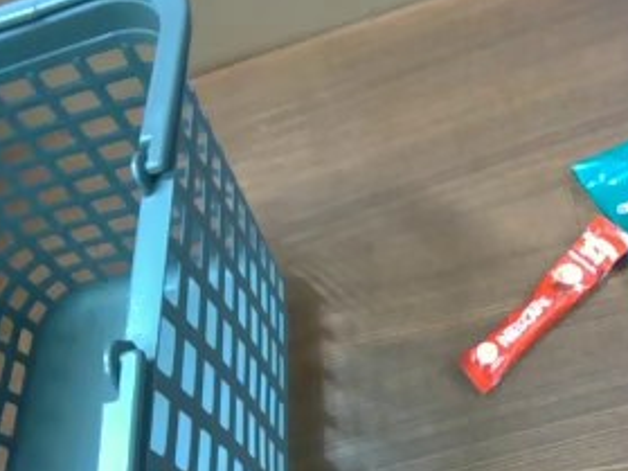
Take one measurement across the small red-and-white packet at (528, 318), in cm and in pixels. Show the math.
Real span ≈ 15.4 cm
Edge pixels: (470, 377), (619, 227)
Apparent span = √((619 - 470)² + (377 - 227)²) = 211 px
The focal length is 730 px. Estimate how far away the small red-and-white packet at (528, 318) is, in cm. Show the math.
Distance = focal length × real span / apparent span = 730 × 15.4 / 211 = 53.3 cm
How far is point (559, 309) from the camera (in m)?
0.512
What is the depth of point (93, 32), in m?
0.445
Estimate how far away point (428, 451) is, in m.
0.506
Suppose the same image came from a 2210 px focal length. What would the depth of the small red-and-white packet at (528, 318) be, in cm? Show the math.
Distance = focal length × real span / apparent span = 2210 × 15.4 / 211 = 161.3 cm
